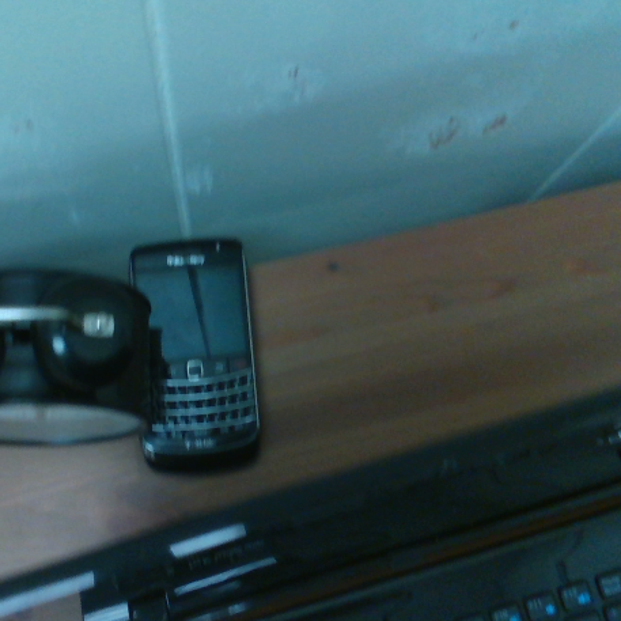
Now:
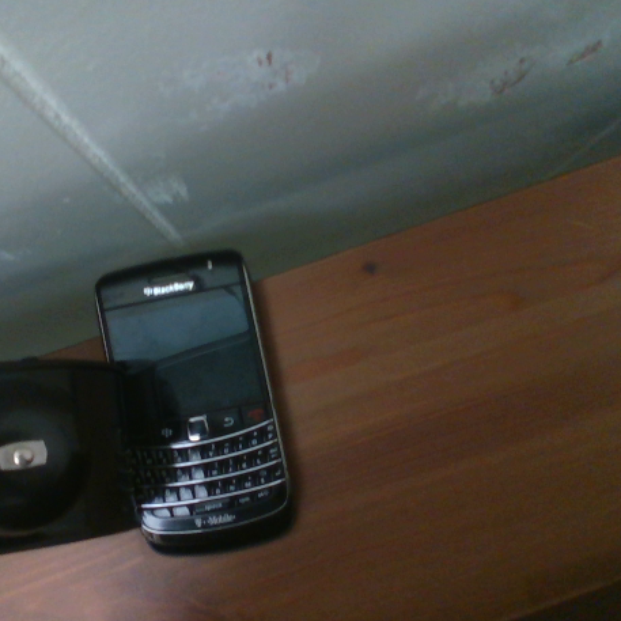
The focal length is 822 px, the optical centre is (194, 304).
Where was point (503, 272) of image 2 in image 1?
[430, 278]
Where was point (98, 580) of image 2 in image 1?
[104, 488]
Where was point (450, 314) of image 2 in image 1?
[390, 305]
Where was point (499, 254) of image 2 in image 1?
[428, 265]
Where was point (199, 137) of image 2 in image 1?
[235, 132]
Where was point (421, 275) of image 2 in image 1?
[372, 274]
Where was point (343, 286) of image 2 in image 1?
[314, 277]
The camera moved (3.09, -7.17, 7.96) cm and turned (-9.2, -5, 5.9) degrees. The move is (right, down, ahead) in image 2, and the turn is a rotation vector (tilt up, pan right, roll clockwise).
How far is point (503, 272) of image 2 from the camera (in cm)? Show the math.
Match in image 1: (430, 278)
Lens distortion: small
With the camera's turn undone = (430, 278) rotated by (9.2, 5, -5.9) degrees = (505, 112)
Shift in y = 112 - 272 = -160 px
Pixels from centre = 112 - 304 = -192 px
Depth = (focal length · move down - pixels from centre · move ahead) / shift = (822 · (-7.17) - (-192) · 7.96) / (-160) = (-5893.74 - (-1528.32)) / (-160) = -4365.42 / (-160) = 27.3 cm
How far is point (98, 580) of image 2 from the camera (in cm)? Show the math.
Match in image 1: (104, 488)
Lens distortion: small
With the camera's turn undone = (104, 488) rotated by (9.2, 5, -5.9) degrees = (189, 357)
Shift in y = 357 - 580 = -223 px
Pixels from centre = 357 - 304 = 53 px
Depth = (focal length · move down - pixels from centre · move ahead) / shift = (822 · (-7.17) - 53 · 7.96) / (-223) = (-5893.74 - 421.88) / (-223) = -6315.62 / (-223) = 28.3 cm
